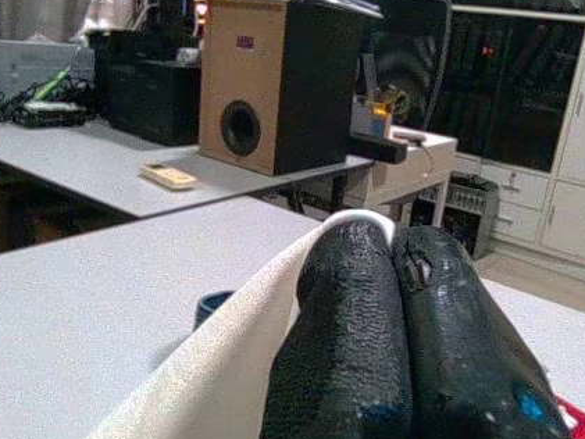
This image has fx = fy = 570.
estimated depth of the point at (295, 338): 3 in
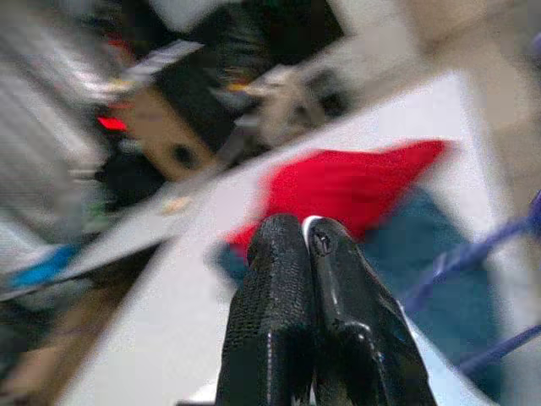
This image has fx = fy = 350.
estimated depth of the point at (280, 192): 19 in
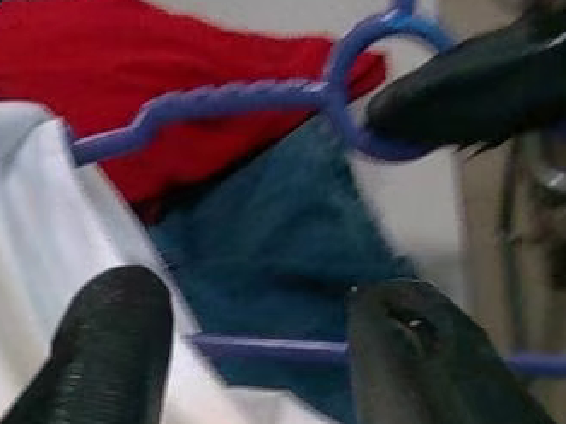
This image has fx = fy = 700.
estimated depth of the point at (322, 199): 14 in
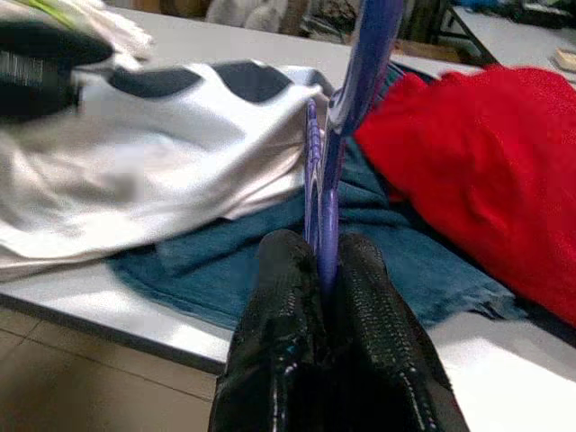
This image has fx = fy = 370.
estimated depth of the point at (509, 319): 9 in
